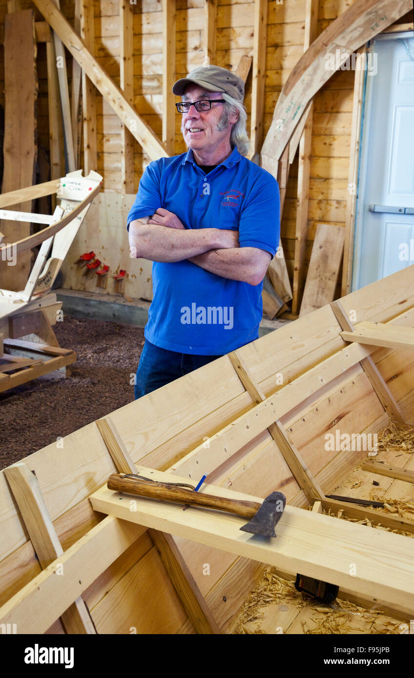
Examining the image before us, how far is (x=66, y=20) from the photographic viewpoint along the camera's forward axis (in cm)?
664

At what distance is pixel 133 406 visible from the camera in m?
1.73

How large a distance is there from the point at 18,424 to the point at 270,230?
257 cm

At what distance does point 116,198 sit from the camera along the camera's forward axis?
6.80m

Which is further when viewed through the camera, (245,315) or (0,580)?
(245,315)

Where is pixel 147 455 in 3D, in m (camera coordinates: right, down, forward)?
(-0.17, 0.34, 1.73)

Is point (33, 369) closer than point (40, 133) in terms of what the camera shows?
Yes

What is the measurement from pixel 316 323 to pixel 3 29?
6.47 m

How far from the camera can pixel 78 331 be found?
6.37 m

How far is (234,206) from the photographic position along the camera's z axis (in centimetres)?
229

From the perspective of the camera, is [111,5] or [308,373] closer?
[308,373]

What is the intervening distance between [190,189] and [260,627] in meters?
1.57

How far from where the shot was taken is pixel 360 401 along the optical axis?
9.84 ft

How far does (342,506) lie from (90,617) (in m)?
1.24

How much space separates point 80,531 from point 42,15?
7.12 metres

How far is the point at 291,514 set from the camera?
1452 mm

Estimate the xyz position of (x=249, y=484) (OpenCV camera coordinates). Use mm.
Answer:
(154, 525, 2135)

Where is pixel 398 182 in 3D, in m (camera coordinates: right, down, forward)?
(1.69, -1.39, 5.24)

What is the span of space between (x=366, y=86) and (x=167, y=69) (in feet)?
6.87

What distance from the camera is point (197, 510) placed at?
4.74 ft

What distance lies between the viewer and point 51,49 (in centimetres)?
682
